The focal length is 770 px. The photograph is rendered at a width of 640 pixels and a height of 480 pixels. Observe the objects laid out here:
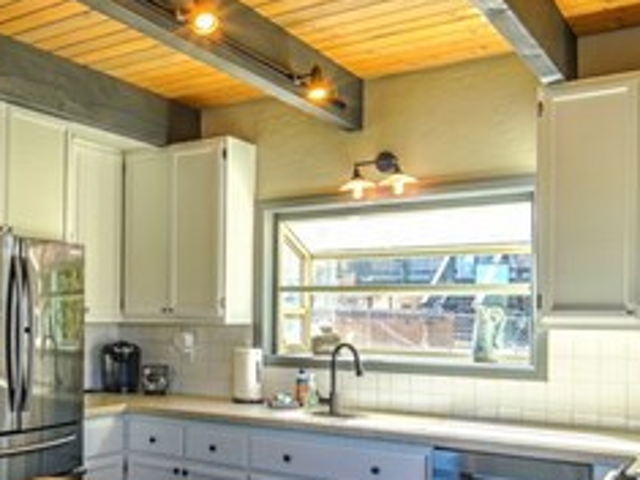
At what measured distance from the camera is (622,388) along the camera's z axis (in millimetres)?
3561

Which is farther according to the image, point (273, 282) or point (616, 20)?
point (273, 282)

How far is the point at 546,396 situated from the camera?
3.68 m

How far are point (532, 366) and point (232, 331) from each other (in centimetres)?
164

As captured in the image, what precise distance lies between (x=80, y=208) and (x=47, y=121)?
576 mm

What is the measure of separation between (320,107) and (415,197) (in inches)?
25.8

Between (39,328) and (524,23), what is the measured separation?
7.86 ft

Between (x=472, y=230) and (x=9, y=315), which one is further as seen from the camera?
(x=472, y=230)

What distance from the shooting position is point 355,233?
431 centimetres

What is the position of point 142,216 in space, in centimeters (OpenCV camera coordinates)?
(-107, -13, 446)

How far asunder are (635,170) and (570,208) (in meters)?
0.27

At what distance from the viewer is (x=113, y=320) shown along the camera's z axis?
446 cm

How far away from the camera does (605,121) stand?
11.1 feet

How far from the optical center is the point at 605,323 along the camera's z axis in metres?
3.31

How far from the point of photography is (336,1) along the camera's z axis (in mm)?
3216

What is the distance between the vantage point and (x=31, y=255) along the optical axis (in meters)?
3.48

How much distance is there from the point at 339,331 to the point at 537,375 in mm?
1064

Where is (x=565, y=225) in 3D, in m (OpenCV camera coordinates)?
(0.96, -0.04, 3.39)

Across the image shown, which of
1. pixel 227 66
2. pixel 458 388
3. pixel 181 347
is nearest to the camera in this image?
pixel 227 66

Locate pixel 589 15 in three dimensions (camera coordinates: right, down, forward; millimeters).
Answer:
(1074, -914, 3563)

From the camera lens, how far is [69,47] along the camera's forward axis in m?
3.65

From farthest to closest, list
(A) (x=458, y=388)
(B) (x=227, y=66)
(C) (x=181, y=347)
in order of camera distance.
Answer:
(C) (x=181, y=347) > (A) (x=458, y=388) > (B) (x=227, y=66)
